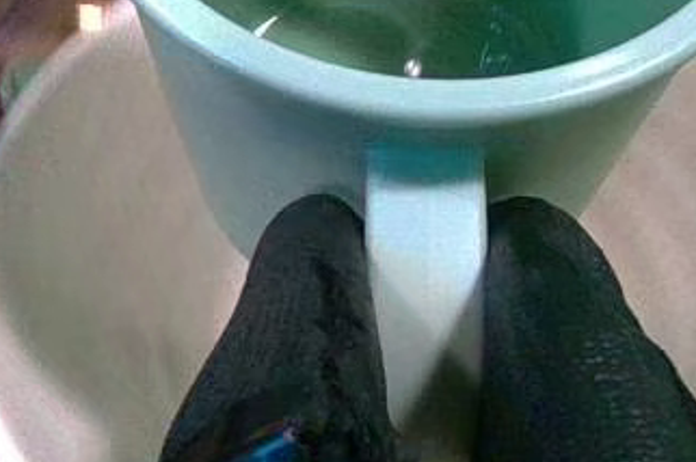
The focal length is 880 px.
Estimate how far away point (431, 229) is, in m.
0.083
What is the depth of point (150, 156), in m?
0.181
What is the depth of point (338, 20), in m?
0.168
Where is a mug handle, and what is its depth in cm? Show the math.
Position in the image: (426, 193)
Edges: (425, 147), (425, 456)
Apparent size = 456 − 147 = 309 px
Real size ≈ 3.0 cm
Depth = focal length × real size / apparent size = 880 × 3.0 / 309 = 8.5 cm
